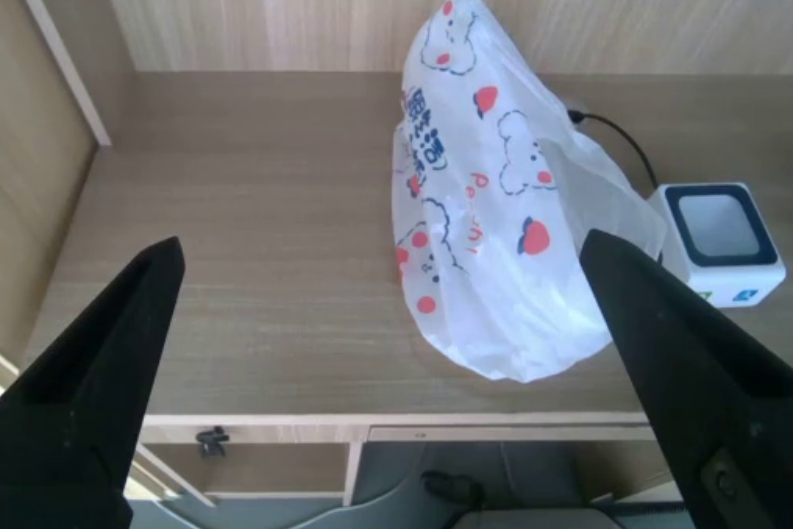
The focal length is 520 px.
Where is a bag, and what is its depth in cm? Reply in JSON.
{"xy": [508, 184], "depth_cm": 40.8}
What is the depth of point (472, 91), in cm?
45.0
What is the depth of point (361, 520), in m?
1.036
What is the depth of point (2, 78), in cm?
45.3
